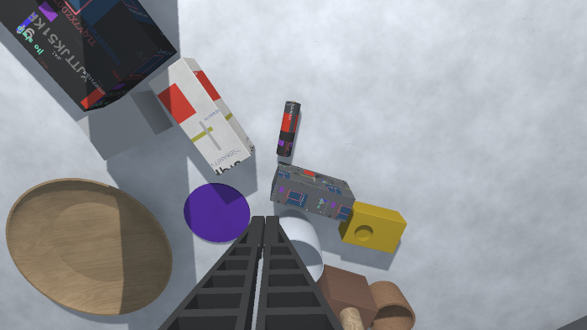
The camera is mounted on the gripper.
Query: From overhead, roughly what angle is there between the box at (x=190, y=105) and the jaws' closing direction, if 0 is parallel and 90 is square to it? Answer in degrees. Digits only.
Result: 59
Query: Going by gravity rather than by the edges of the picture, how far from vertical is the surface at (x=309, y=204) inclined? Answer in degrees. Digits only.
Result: 90
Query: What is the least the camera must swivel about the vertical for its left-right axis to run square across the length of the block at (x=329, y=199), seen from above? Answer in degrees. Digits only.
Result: 68
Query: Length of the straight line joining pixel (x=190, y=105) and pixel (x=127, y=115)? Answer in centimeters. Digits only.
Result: 7
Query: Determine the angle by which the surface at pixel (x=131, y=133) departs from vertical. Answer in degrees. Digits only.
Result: 90
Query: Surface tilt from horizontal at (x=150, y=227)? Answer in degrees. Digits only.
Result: 20
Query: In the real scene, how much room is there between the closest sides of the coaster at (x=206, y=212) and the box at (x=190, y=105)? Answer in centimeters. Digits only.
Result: 3
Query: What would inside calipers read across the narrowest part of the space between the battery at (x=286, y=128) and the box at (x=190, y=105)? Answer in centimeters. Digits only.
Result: 3
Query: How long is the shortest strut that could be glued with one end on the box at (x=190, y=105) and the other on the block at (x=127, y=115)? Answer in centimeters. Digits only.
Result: 2
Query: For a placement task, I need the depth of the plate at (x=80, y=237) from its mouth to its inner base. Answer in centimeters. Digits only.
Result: 2
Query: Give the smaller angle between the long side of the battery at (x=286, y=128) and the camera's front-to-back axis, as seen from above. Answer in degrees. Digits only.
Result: 15
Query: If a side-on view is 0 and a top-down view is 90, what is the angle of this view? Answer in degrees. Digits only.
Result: 69
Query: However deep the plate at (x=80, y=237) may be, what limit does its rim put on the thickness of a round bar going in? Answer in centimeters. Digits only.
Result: 22
